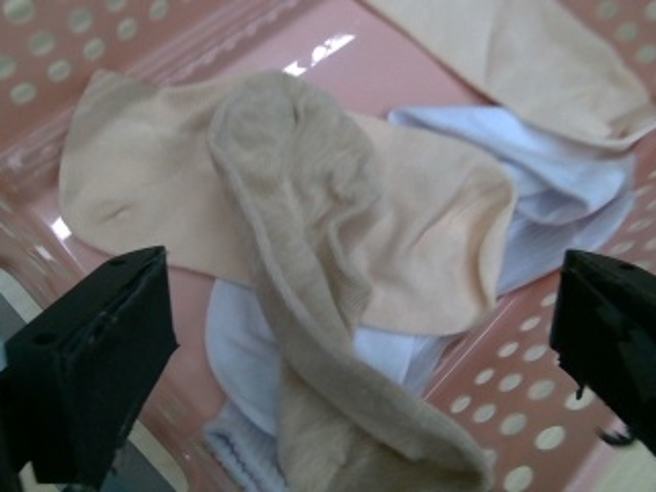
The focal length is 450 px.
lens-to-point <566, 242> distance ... 19.5 cm
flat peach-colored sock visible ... Y
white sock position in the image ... <554, 193>
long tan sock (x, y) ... <318, 298>
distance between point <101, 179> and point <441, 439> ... 15.1 cm
